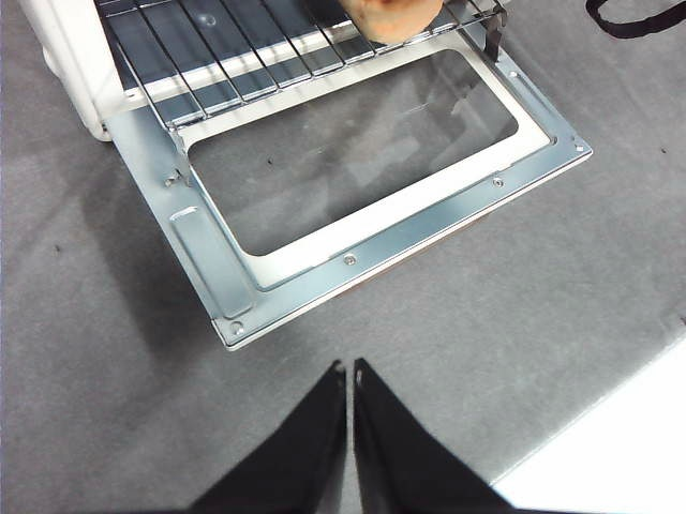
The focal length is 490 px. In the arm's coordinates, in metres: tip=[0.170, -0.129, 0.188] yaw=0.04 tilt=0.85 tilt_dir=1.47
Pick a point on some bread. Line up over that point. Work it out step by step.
Bread: at (389, 21)
Spot straight below the gripper: (307, 440)
Gap right in the picture: about 0.037 m
Gap up in the picture: about 0.239 m
Picture right, in the arm's axes = (cos(yaw), sin(yaw)) = (cos(0.04), sin(0.04)) = (0.999, 0.040)
Picture up, in the arm's axes = (-sin(yaw), cos(yaw)) = (-0.040, 0.999)
Move = gap right * picture right + gap up * picture up = 0.037 * (0.999, 0.040) + 0.239 * (-0.040, 0.999) = (0.027, 0.240) m
Goal = tip + move = (0.170, -0.129) + (0.027, 0.240) = (0.197, 0.111) m
Distance to move = sqrt(0.027^2 + 0.240^2) = 0.242 m
Already lined up (within 0.02 m)? 0.242 >= 0.02, so no
